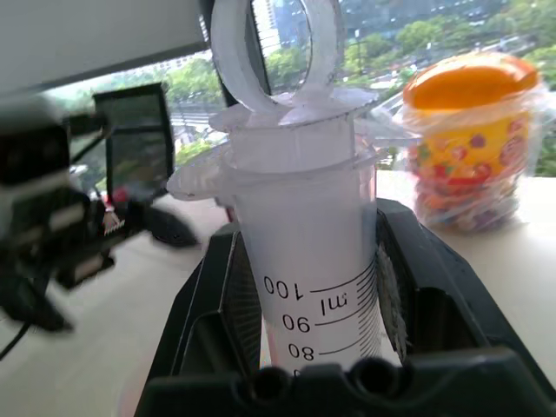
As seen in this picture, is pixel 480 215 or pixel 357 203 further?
pixel 480 215

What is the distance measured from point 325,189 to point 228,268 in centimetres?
2.6

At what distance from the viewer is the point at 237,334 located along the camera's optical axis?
2.68 inches

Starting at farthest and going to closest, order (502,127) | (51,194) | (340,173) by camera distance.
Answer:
(502,127)
(51,194)
(340,173)

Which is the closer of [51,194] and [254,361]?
[254,361]

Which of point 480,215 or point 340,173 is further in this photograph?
point 480,215

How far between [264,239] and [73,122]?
200mm

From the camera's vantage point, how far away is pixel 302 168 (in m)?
0.07

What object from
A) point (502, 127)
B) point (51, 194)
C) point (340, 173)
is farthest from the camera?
point (502, 127)

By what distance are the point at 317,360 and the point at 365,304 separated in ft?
0.06

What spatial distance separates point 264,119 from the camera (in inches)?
2.73

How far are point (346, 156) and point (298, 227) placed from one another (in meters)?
0.02

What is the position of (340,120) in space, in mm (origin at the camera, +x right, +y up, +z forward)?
(13, 17, 68)

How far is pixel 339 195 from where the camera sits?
2.80 inches

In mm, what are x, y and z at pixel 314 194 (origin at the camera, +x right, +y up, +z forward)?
(8, 3, 70)

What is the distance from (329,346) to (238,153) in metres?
0.05

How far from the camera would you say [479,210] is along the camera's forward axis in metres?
0.45

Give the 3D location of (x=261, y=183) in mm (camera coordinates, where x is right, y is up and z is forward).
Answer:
(-2, 5, 71)

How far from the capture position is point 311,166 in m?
0.07

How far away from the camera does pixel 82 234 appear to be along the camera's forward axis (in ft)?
0.73

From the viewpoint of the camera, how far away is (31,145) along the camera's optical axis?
0.637 feet

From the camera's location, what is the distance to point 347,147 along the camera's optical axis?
0.07 metres

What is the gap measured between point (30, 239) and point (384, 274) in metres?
0.21
